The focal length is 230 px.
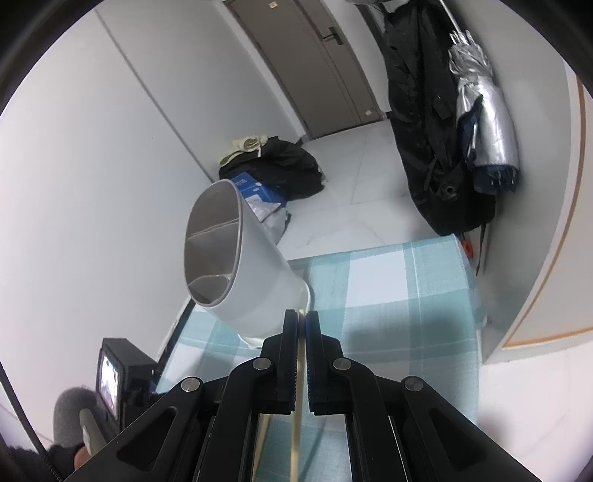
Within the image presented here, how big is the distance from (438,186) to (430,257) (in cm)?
14.2

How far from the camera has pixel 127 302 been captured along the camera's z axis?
0.832 metres

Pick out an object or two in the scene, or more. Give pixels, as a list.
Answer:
- silver umbrella [480, 121]

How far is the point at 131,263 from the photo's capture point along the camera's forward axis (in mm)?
883

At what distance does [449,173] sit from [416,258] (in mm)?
157

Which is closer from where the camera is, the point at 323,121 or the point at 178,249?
the point at 178,249

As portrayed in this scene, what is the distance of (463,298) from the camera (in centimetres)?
18.8

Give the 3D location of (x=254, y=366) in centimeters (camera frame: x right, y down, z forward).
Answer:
(-1.5, 4.5, 7.3)

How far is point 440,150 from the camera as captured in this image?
28.3 centimetres

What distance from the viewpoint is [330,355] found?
8.4 centimetres

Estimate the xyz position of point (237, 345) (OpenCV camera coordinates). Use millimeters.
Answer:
(-84, 146, 294)

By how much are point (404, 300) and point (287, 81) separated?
252.4cm

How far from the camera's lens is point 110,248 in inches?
31.53

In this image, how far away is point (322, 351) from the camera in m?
0.085

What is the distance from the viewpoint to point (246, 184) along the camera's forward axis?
1298mm

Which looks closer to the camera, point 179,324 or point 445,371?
point 445,371

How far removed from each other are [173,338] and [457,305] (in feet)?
3.947

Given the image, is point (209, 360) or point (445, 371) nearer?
point (445, 371)
